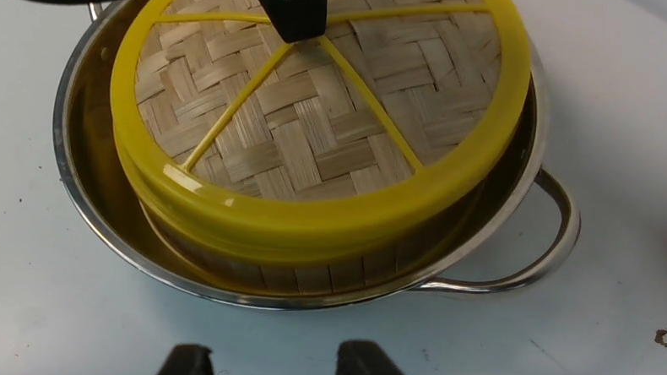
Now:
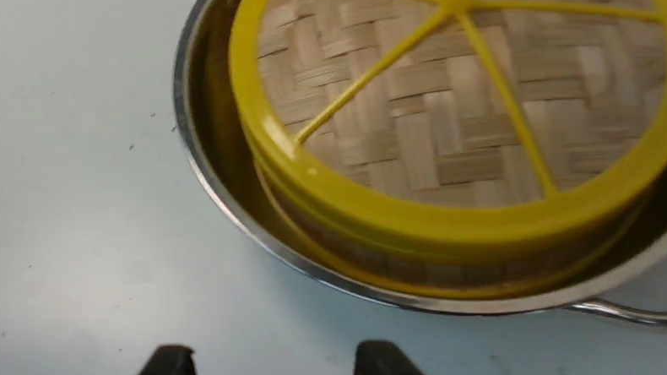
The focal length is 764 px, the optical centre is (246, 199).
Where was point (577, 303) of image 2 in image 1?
[424, 282]
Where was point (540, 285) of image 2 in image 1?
[395, 274]
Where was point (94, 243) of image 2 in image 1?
out of view
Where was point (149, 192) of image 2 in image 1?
[40, 241]
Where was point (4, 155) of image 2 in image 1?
out of view
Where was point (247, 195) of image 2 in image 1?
[133, 232]
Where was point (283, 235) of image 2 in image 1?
[168, 262]
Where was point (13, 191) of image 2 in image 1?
out of view
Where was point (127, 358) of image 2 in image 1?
out of view
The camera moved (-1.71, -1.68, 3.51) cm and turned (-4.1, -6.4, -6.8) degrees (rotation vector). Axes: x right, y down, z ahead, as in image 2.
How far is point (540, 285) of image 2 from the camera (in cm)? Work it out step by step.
Same point in image 1: (395, 274)
Lens distortion: small
Corrected for the turn = (395, 274) rotated by (4.1, 6.4, 6.8) degrees = (478, 243)
Shift in x = 478 − 540 = -62 px
Pixels from centre = 478 − 246 = 232 px
Depth = (focal length × move right − pixels from centre × move ahead) ÷ shift = (764 × (-1.71) − 232 × 3.51) ÷ (-62) = (-1306.44 − 814.32) ÷ (-62) = -2120.76 ÷ (-62) = 34.2 cm
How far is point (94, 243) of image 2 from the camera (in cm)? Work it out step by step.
Same point in image 1: out of view, so can't triangulate
Depth by eye ≈ 45.7 cm
